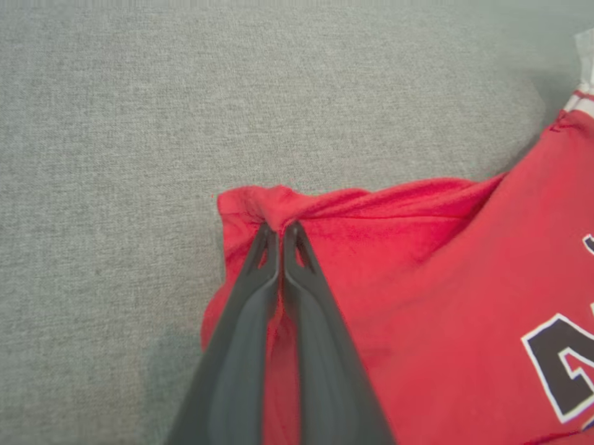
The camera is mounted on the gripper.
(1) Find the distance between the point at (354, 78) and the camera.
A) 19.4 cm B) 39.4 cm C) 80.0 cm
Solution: A
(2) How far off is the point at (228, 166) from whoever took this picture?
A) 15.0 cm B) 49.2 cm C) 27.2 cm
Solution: A
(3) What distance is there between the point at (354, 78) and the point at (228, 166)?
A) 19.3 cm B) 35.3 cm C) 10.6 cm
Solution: C
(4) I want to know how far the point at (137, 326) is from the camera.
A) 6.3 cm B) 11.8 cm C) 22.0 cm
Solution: B
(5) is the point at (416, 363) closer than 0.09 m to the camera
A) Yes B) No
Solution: B
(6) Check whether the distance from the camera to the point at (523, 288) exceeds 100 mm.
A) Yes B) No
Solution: A
